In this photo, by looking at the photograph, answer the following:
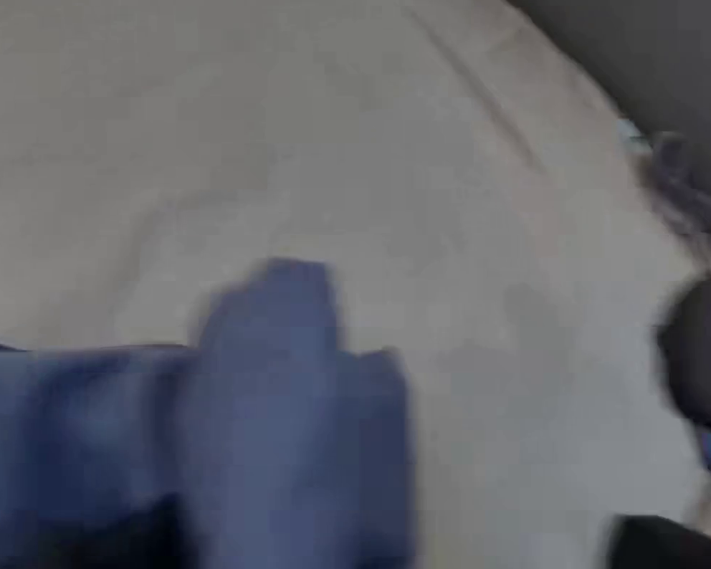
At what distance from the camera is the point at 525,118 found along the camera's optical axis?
1.205 ft

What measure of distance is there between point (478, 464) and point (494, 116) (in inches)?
11.95

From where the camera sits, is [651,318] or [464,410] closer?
[464,410]

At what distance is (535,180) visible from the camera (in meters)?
0.302

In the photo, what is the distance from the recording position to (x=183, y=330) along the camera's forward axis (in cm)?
13.9

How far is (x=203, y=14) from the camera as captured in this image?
263 millimetres

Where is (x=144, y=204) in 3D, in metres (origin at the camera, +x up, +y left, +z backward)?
(0.035, 0.090, -0.159)

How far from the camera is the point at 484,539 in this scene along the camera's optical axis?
0.140 meters

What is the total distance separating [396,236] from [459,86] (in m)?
0.224

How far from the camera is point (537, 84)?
45.4cm

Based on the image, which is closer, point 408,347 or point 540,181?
point 408,347

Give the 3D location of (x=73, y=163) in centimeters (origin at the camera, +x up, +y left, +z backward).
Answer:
(5.8, 13.0, -15.6)

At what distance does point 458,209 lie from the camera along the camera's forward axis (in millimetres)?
236

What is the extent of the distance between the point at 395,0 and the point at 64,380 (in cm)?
51.8

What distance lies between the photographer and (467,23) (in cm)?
49.1

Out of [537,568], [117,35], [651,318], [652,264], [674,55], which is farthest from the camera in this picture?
[674,55]

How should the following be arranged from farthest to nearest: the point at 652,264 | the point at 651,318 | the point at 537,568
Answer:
1. the point at 652,264
2. the point at 651,318
3. the point at 537,568

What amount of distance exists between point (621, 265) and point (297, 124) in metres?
0.278

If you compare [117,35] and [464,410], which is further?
[117,35]

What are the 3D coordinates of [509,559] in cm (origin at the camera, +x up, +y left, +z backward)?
(-11.7, -6.4, -13.8)

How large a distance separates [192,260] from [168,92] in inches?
4.56

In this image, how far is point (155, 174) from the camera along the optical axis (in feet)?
0.556

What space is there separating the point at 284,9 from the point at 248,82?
5.57 inches
